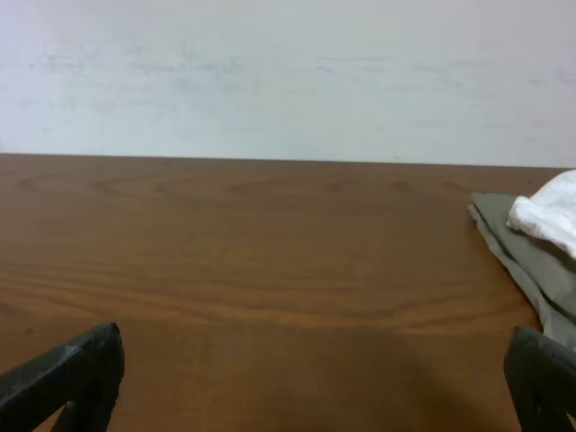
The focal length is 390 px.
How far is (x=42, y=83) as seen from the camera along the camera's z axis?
1.980 ft

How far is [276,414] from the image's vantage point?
0.851 ft

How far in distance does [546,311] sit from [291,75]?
1.393ft

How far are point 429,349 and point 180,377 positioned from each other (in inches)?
7.43

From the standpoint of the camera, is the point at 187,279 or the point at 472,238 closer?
the point at 187,279

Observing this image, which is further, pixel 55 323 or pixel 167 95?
pixel 167 95

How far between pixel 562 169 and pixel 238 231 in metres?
0.50

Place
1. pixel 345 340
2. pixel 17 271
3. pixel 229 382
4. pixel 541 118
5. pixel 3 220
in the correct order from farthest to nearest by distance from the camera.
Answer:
pixel 541 118 → pixel 3 220 → pixel 17 271 → pixel 345 340 → pixel 229 382

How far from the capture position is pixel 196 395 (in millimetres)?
275

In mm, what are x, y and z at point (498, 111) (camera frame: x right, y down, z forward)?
(304, -152, 541)

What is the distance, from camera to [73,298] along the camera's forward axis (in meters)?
0.36

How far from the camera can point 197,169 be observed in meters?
0.60

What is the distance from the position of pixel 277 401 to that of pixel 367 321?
10.2 centimetres

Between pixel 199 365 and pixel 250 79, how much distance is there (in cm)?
40.6

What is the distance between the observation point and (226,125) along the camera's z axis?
602 mm

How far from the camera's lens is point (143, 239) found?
44.4cm

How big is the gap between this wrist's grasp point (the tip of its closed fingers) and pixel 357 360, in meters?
0.22

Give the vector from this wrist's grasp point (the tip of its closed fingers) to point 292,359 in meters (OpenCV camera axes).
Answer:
(-0.002, 0.075, 0.202)

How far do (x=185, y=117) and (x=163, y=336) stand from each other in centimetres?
37.9

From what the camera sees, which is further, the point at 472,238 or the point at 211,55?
the point at 211,55

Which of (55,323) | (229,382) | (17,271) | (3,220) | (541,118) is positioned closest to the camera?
(229,382)

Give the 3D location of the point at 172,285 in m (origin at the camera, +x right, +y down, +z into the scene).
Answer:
(-0.109, 0.065, 0.376)

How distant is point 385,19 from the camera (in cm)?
50.0

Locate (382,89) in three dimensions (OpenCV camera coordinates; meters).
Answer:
(0.135, -0.180, 0.546)

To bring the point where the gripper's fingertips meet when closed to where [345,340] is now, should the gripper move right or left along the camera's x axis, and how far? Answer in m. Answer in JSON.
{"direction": "right", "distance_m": 0.040}

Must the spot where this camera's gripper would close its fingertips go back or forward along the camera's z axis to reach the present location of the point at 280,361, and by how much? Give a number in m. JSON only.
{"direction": "forward", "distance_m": 0.201}

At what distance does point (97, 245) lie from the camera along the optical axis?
0.44m
